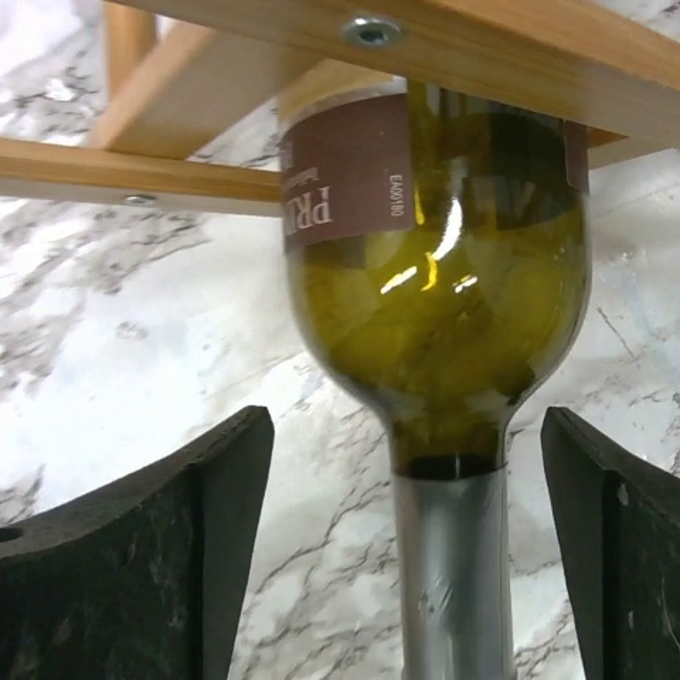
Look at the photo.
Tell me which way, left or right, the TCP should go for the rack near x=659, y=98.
Right

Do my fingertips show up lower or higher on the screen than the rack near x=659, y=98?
Lower

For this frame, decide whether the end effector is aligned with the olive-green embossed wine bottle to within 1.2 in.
No

